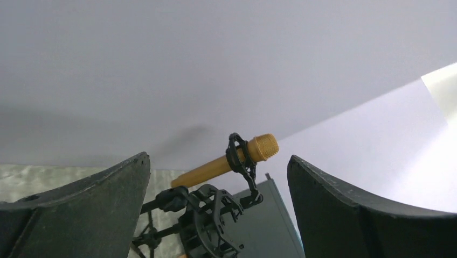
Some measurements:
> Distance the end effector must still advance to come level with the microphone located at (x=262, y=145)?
0.166 m.
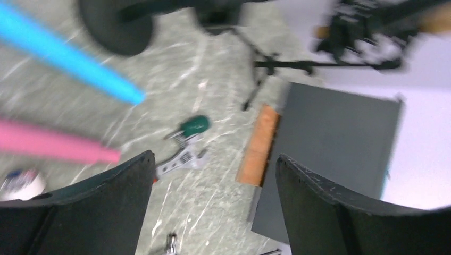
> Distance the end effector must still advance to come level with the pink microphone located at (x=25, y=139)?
0.068 m.
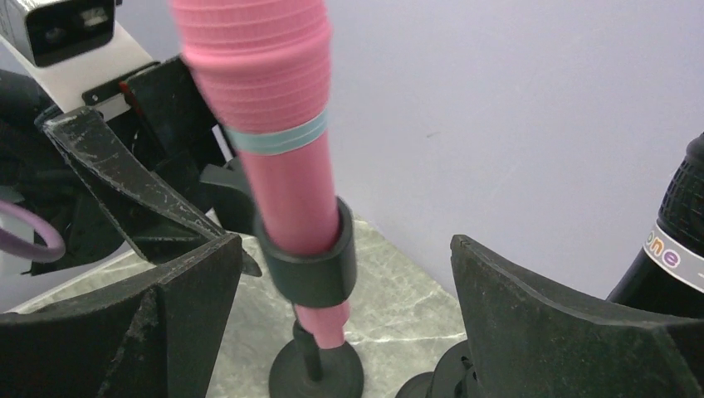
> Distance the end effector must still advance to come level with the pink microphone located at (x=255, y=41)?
0.015 m.
